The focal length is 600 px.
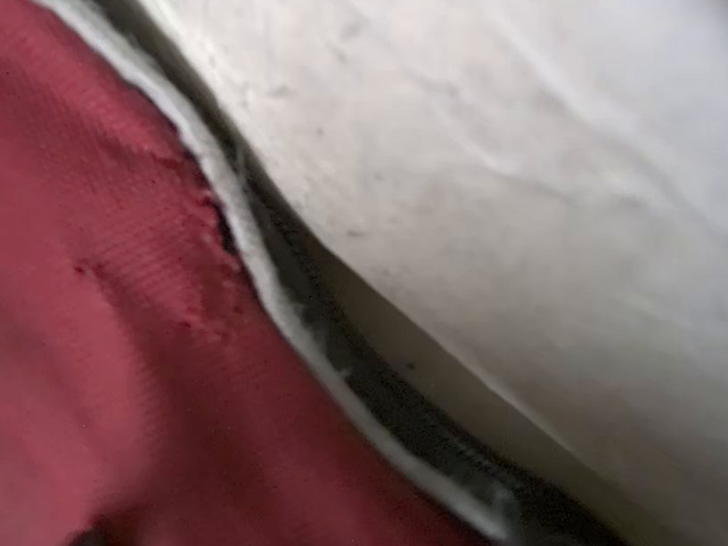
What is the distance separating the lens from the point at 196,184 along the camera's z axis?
0.318 ft

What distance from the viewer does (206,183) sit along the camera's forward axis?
97 millimetres

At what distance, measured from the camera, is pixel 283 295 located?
9.9 centimetres

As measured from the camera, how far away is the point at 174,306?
100 millimetres

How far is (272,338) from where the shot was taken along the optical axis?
0.102 m

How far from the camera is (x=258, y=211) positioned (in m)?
0.099

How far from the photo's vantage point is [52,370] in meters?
0.107

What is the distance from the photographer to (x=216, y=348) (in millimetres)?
102

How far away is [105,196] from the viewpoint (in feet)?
0.315
